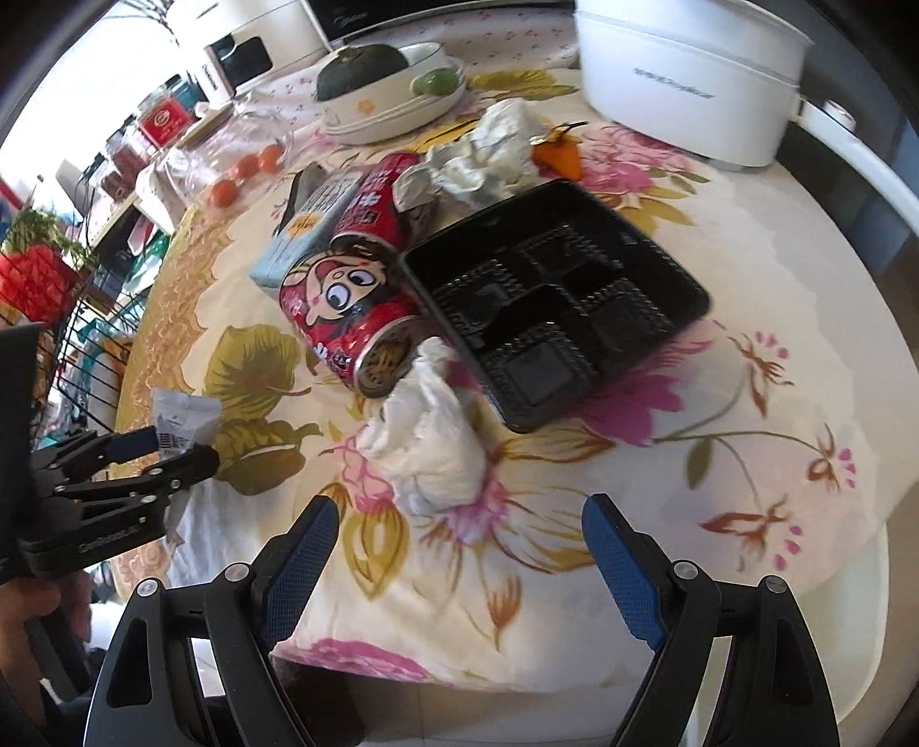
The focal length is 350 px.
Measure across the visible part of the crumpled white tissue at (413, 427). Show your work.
Actual size: about 6.2 cm
Edges: (399, 381), (440, 513)
Size in pixels = sqrt((440 - 399)^2 + (513 - 381)^2) = 138 px
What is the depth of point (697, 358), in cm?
15.1
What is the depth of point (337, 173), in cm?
22.0
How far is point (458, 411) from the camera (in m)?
0.145
